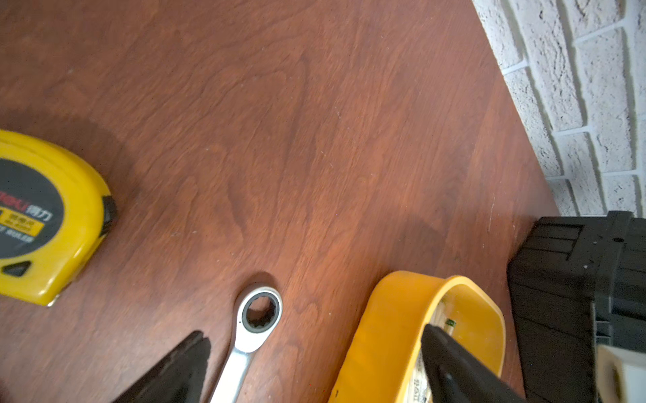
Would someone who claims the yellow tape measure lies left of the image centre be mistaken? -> no
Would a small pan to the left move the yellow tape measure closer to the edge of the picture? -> no
